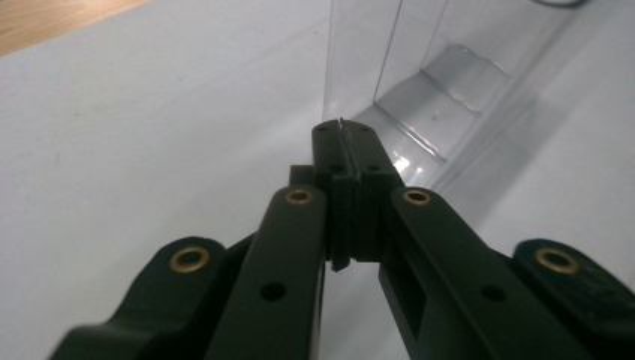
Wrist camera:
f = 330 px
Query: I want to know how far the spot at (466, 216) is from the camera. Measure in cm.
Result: The estimated depth of the spot at (466, 216) from the camera is 14.8 centimeters.
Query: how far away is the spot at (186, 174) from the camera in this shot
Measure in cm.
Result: The spot at (186, 174) is at a depth of 15.3 centimeters.
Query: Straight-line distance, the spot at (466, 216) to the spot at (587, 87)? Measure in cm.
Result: From the spot at (466, 216) to the spot at (587, 87) it is 12.6 centimeters.
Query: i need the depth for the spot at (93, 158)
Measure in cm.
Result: The camera sees the spot at (93, 158) at a depth of 15.5 centimeters.
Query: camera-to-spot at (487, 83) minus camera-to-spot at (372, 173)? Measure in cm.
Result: Along the optical axis, the spot at (487, 83) is offset behind the spot at (372, 173) by 10.3 centimeters.
